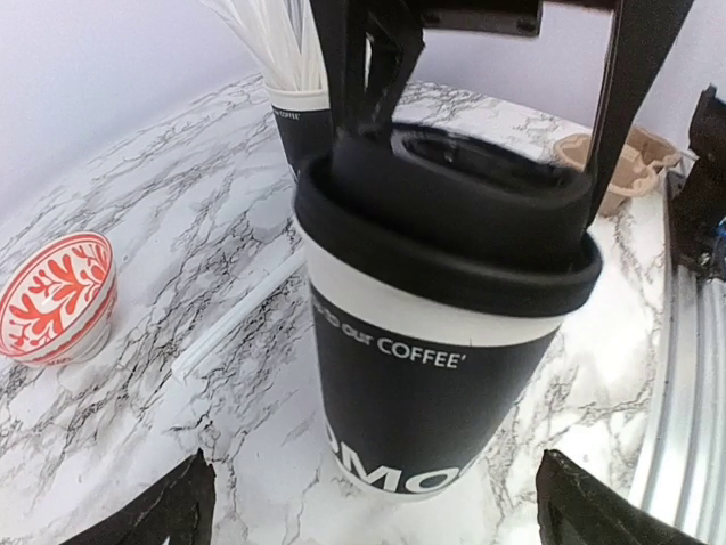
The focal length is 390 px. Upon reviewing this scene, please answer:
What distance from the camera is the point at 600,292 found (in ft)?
0.852

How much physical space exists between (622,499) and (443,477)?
0.071 m

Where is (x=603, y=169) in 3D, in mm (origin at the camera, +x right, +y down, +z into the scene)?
(62, -27, 84)

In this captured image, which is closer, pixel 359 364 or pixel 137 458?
pixel 359 364

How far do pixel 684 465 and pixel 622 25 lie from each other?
24.9 cm

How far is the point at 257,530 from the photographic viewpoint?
0.532 feet

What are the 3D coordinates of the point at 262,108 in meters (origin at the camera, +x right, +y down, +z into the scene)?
(-0.148, -0.240, 0.519)

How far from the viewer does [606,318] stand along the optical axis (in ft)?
0.796

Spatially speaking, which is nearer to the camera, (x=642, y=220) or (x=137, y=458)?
(x=137, y=458)

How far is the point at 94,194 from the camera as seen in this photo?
39.3cm

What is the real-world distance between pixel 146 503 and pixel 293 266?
0.228 metres

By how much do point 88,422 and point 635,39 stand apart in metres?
0.325

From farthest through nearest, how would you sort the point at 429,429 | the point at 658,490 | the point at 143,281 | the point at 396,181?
the point at 143,281, the point at 658,490, the point at 429,429, the point at 396,181

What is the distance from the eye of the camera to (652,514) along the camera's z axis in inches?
5.80

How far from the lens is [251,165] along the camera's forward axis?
1.315 ft

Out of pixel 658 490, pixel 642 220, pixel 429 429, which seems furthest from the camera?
pixel 642 220

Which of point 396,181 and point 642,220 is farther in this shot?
point 642,220

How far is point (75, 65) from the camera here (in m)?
0.401

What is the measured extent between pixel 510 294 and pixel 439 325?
0.015m

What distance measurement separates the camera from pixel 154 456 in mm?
188

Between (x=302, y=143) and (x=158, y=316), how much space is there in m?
0.178

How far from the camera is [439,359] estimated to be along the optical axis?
81 millimetres

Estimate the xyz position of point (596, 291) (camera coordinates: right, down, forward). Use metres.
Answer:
(0.181, 0.014, 0.261)
